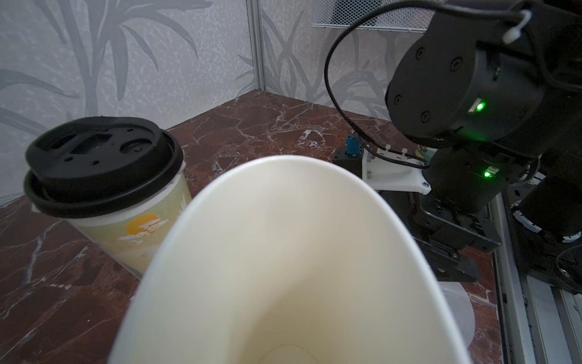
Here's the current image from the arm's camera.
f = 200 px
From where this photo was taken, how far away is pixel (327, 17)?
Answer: about 19.8 inches
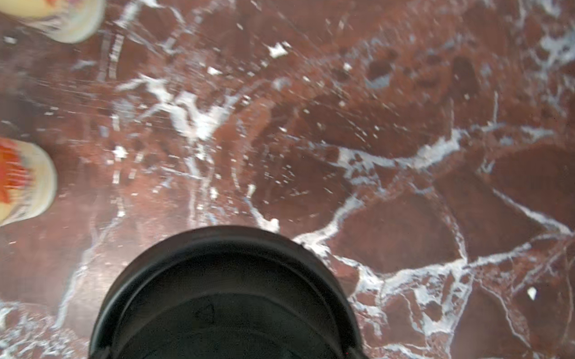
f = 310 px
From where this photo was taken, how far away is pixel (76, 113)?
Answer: about 8.7 inches
